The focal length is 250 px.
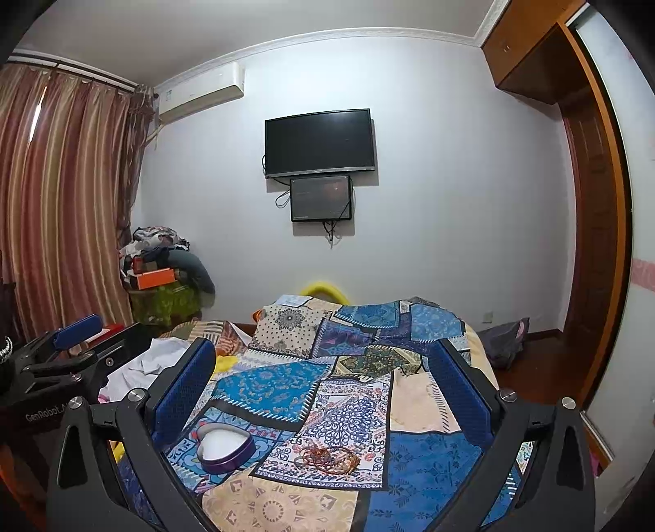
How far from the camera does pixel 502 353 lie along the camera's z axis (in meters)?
1.285

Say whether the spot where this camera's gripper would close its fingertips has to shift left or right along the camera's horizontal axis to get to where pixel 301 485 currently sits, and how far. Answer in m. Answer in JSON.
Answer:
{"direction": "left", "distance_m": 0.022}

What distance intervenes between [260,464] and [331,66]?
2146mm

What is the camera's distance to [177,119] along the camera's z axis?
5.701 feet

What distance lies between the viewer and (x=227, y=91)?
1512 mm

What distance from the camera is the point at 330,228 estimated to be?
5.471 feet

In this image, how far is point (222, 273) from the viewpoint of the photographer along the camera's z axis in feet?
6.166

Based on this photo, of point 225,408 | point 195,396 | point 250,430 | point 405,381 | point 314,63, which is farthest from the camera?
point 314,63

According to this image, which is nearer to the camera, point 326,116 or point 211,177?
point 326,116

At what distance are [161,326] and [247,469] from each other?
162.7 cm

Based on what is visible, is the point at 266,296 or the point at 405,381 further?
the point at 266,296

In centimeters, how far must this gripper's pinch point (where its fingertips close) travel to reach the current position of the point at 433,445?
32.5

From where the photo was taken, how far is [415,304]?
97.8 centimetres

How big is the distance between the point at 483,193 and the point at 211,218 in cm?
200.7

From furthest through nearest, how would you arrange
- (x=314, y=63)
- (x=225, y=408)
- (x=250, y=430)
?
(x=314, y=63)
(x=225, y=408)
(x=250, y=430)

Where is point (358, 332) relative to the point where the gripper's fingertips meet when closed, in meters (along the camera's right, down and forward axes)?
(0.141, 0.183, 0.751)

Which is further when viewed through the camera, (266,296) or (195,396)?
(266,296)

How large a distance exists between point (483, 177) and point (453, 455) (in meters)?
1.743

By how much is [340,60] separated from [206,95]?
108.4 cm

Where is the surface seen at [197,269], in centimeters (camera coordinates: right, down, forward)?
(-90.2, -0.9, 172.9)

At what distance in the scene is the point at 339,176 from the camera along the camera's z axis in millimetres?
1526

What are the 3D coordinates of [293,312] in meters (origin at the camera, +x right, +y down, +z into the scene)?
(-0.092, 0.150, 0.911)

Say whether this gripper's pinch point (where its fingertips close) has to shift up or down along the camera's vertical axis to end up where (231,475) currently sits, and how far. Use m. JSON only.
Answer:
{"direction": "down", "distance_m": 0.272}

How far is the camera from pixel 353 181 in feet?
5.188

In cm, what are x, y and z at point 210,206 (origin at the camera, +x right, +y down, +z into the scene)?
(-84.6, -50.4, 180.4)

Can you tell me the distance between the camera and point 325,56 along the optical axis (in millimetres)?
1420

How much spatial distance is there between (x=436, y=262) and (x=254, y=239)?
1286mm
